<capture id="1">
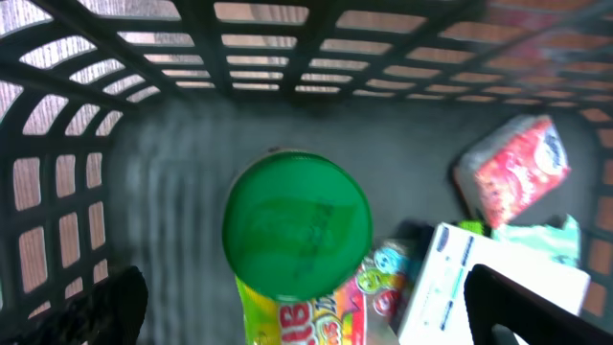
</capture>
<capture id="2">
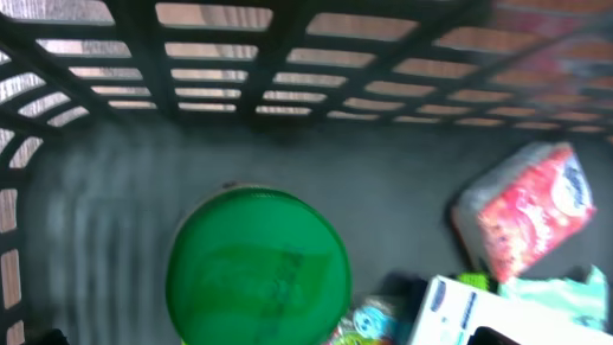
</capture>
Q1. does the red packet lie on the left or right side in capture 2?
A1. right

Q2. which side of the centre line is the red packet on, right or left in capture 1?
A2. right

